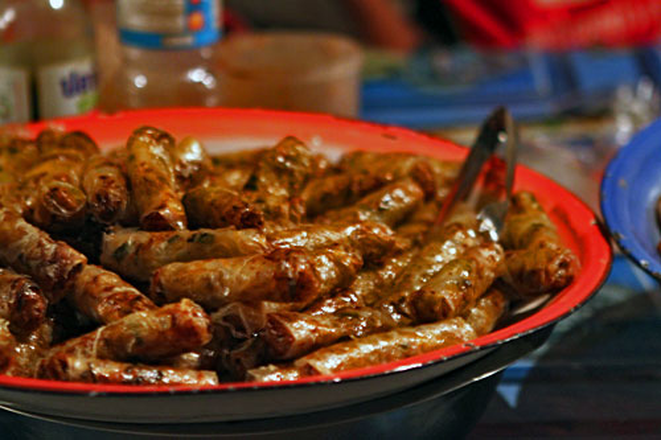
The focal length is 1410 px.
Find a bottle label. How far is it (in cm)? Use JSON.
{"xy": [66, 87], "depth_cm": 95.4}
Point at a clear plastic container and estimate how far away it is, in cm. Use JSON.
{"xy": [291, 72], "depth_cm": 101.9}
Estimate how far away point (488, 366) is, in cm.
62.8
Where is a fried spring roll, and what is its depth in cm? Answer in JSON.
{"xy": [372, 349], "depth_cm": 63.4}
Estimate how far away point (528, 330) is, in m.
0.63
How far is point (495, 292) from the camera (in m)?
0.71
